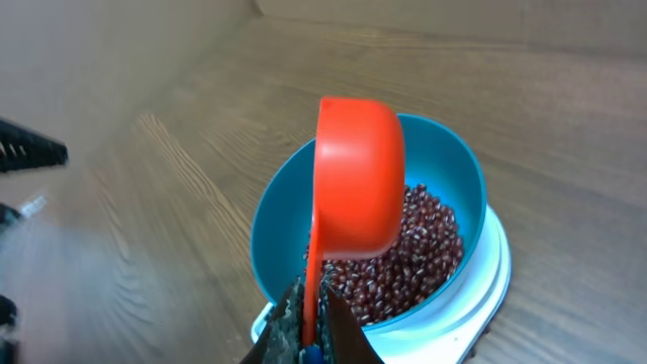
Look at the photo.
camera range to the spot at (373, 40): 54.4 cm
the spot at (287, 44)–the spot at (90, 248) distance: 52.8 cm
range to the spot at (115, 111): 82.0 cm
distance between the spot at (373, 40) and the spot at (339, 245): 51.2 cm
